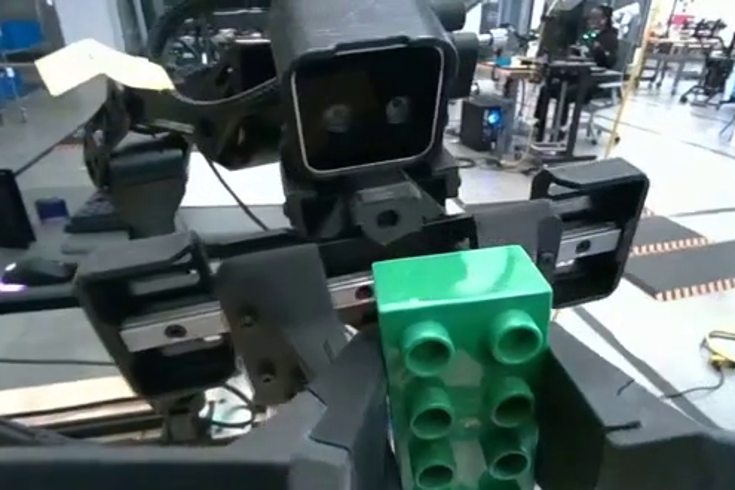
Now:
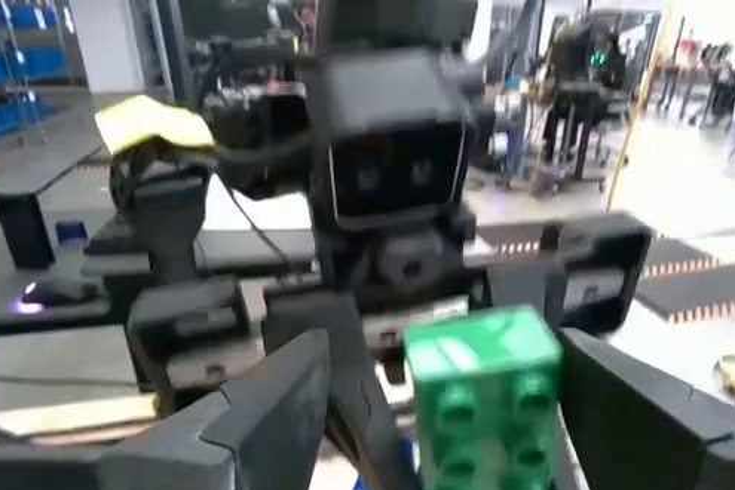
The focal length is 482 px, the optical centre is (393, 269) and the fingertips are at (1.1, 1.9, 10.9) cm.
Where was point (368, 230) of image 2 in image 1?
[340, 177]
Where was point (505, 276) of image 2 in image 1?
[494, 221]
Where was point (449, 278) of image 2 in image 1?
[430, 229]
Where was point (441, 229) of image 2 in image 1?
[421, 183]
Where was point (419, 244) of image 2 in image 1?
[395, 191]
